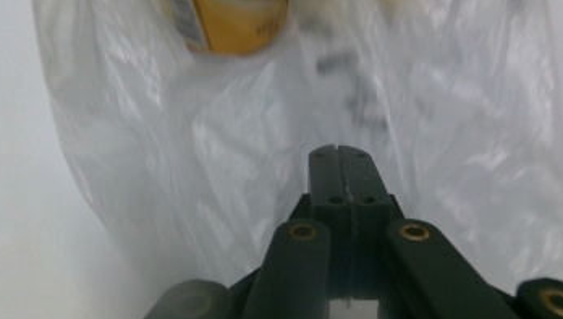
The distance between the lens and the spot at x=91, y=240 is 144 millimetres.
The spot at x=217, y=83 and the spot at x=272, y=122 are 33 millimetres apart.
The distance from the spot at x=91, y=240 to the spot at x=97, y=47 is 94 millimetres.
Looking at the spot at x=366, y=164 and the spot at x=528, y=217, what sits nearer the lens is the spot at x=366, y=164.
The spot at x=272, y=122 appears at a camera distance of 163 millimetres.
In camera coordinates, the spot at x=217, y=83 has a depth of 170 millimetres.
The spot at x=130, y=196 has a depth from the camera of 155 millimetres.
